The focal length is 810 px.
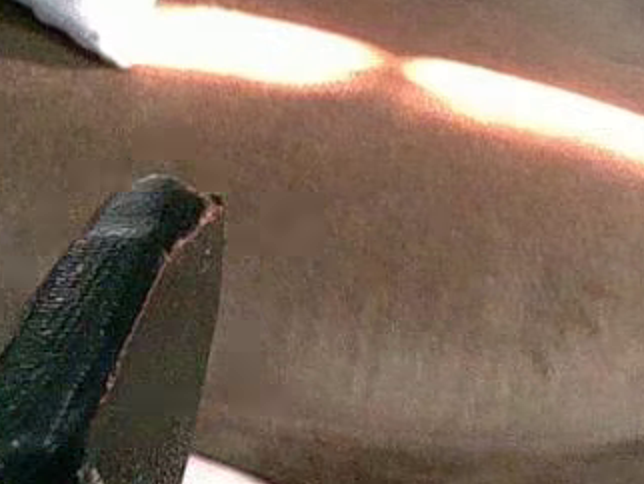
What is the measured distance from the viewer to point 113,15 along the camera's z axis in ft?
1.319

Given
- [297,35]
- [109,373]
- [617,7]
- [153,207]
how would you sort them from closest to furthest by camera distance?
1. [109,373]
2. [153,207]
3. [297,35]
4. [617,7]

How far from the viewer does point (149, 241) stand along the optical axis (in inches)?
3.11

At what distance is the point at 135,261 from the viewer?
76mm

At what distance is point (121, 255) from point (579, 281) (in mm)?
329

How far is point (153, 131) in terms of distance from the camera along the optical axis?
399 millimetres

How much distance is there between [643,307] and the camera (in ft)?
1.231

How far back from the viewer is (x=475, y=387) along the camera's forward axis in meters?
0.360

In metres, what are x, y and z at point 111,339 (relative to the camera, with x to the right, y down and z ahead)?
(-0.017, 0.008, 0.067)

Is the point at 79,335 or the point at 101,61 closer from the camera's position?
the point at 79,335

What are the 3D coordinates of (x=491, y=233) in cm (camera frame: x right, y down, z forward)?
(8.0, -0.4, 38.0)

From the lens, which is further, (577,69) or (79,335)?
(577,69)

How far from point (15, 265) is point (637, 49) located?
38.1 cm

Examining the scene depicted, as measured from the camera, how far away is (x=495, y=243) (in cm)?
37.8

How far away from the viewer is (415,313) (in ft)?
1.195

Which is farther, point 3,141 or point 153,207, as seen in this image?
point 3,141

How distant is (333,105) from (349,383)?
14.0cm

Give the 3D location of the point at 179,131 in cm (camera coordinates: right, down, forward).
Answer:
(-6.9, -5.4, 39.9)

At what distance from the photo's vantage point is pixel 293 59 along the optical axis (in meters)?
0.430

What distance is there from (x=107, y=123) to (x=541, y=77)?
0.237 meters

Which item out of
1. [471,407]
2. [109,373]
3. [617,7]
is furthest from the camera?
[617,7]

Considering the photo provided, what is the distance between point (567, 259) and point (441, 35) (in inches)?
6.32

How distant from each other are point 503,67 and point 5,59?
266mm
